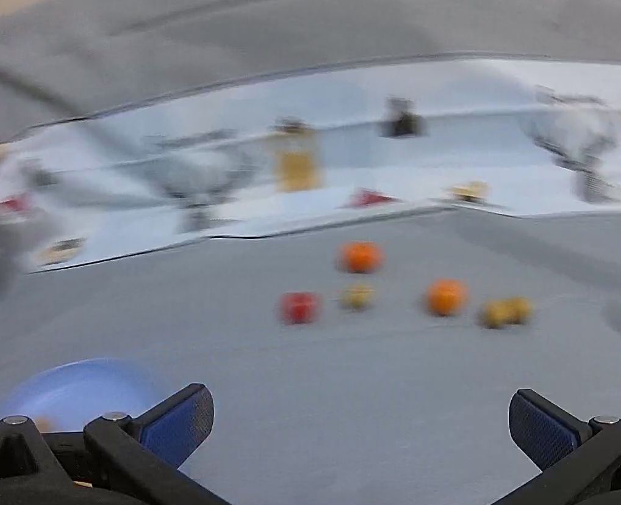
distance from camera to pixel (118, 466)	71 mm.
distance from camera to pixel (46, 154)	640 mm.
pixel (407, 494) camera depth	271 mm.
foreground pick, pixel (51, 381) vs pixel (202, 197)	Pixel (51, 381).
pixel (201, 458) depth estimate	318 mm.
pixel (304, 474) camera range	296 mm.
3D dist pixel (201, 458) to pixel (118, 466)	278 mm.
